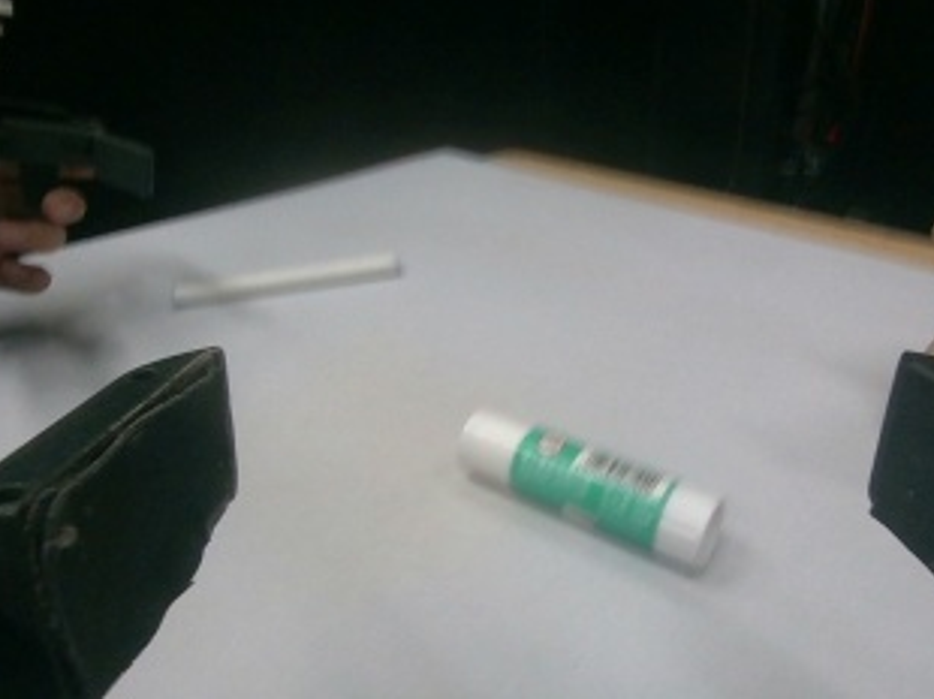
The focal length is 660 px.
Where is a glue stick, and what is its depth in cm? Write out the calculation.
Pixel: (592, 486)
Endpoints: (575, 521), (607, 449)
Span in pixels = √((607 - 575)² + (521 - 449)²) = 79 px
True span ≈ 2.7 cm
Distance from the camera = focal length × true span / span in pixels = 660 × 2.7 / 79 = 22.6 cm
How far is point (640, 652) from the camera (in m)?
0.192
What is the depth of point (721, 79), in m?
1.472
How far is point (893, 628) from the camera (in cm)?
19.2
